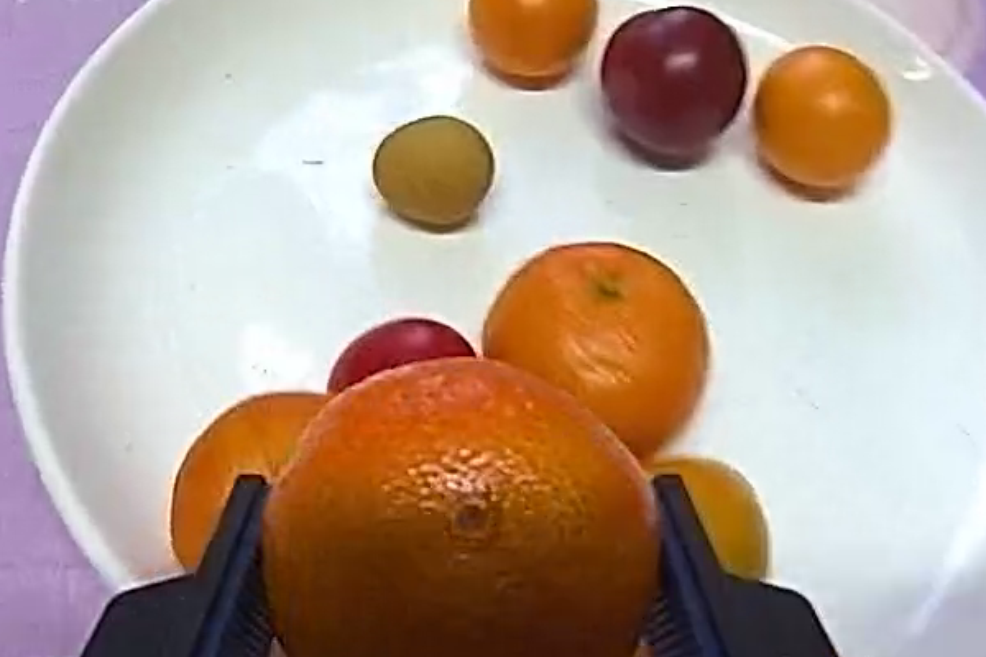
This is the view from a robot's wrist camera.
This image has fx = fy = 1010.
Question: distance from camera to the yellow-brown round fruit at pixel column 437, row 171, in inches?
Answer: The yellow-brown round fruit at pixel column 437, row 171 sits about 9.2 in away.

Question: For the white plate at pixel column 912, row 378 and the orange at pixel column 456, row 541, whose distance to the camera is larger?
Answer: It's the white plate.

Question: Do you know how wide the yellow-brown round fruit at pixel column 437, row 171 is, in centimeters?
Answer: Close to 2.8 cm.

